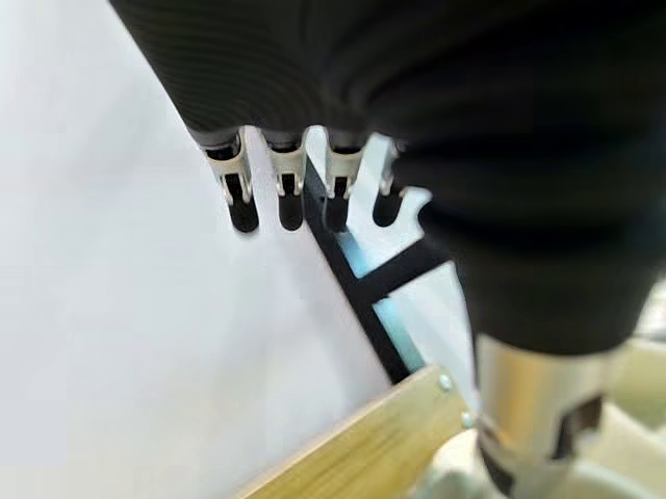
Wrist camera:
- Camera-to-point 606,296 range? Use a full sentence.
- The estimated depth of point 606,296 from the camera is 6.2 cm.
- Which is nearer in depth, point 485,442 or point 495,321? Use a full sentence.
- In the comparison between point 485,442 and point 495,321, the closer to the camera is point 495,321.
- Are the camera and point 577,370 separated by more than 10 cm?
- no
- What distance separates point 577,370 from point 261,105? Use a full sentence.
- Taking depth into account, point 577,370 and point 261,105 are 9.6 cm apart.
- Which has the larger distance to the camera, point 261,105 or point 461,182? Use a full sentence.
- In this photo, of point 261,105 and point 461,182, the more distant one is point 261,105.
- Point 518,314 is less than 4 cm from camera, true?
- no
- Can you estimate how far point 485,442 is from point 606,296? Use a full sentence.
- Point 606,296 and point 485,442 are 6.8 cm apart.
